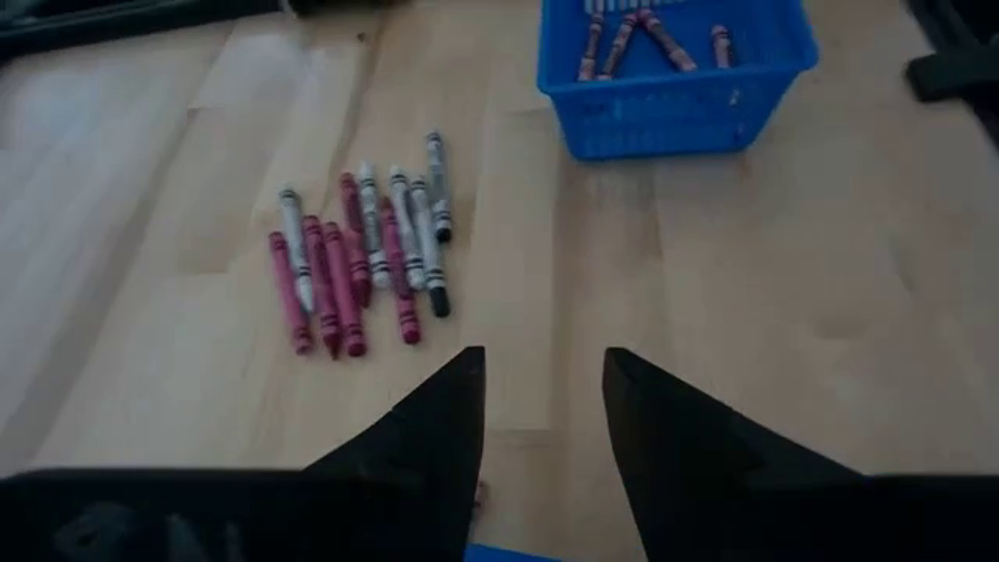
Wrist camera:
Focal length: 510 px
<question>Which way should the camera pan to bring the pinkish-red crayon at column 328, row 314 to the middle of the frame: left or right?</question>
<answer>left</answer>
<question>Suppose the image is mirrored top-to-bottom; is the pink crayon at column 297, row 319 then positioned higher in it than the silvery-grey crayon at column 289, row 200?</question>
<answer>yes</answer>
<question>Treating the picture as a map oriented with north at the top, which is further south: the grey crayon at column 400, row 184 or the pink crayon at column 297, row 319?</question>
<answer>the pink crayon</answer>
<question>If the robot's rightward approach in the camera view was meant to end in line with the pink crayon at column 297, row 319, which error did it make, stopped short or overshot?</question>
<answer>overshot</answer>
